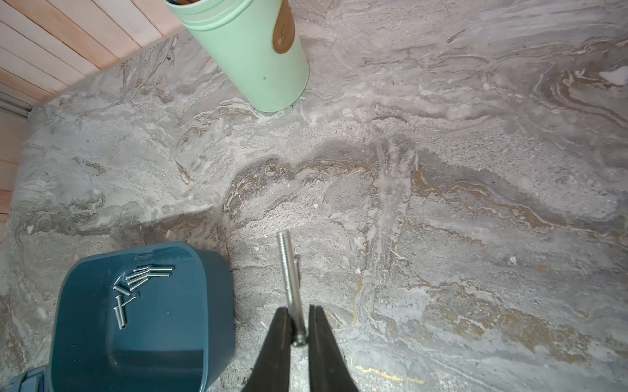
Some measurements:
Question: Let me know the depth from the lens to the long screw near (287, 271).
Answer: 9.0 centimeters

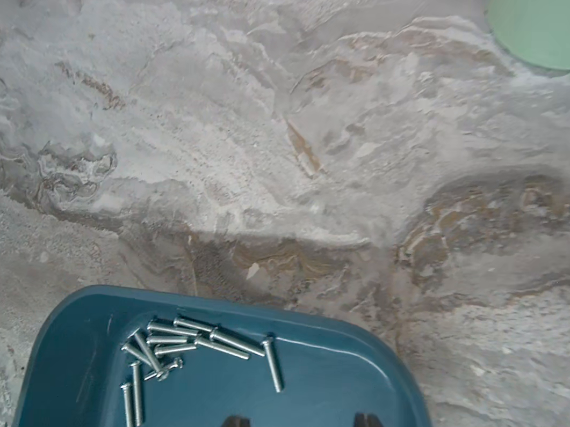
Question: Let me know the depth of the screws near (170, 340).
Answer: 27.5 centimeters

